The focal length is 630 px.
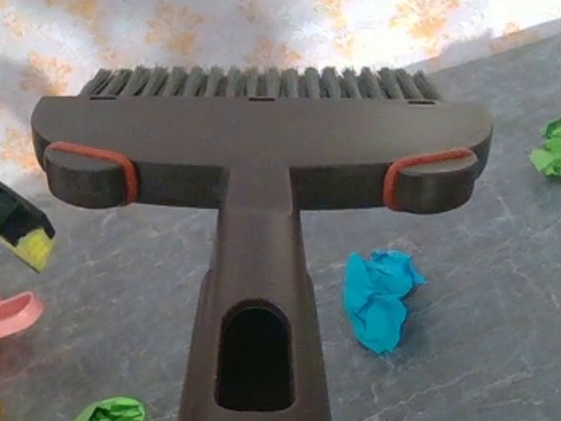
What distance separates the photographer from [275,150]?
0.589ft

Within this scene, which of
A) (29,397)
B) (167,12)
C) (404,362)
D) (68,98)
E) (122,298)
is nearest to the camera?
(68,98)

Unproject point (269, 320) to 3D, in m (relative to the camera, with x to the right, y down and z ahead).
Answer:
(-0.002, 0.020, 0.111)

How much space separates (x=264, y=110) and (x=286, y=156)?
0.034 m

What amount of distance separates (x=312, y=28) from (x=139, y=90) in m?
0.387

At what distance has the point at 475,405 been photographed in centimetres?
29.6

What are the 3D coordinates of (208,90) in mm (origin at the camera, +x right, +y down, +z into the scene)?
(-26, -41, 224)

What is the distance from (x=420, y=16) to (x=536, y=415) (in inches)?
15.54

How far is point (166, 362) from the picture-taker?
39.2cm

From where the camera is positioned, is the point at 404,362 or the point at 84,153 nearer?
the point at 84,153

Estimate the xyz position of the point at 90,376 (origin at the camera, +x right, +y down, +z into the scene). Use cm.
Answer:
(-12.7, 11.1, 40.6)

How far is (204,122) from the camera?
19.6 cm

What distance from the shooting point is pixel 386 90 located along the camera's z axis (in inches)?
9.40

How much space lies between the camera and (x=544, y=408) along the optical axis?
0.928ft

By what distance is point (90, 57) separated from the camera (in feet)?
2.008

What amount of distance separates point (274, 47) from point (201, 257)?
233 millimetres

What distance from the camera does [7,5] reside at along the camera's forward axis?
586 millimetres

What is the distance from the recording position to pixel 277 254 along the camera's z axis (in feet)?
0.420

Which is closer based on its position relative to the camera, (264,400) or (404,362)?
(264,400)

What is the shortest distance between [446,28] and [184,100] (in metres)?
0.428

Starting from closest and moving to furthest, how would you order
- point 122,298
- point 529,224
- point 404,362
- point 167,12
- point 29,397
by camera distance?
1. point 404,362
2. point 529,224
3. point 29,397
4. point 122,298
5. point 167,12

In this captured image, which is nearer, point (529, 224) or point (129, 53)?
point (529, 224)

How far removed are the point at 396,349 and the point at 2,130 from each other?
508 millimetres
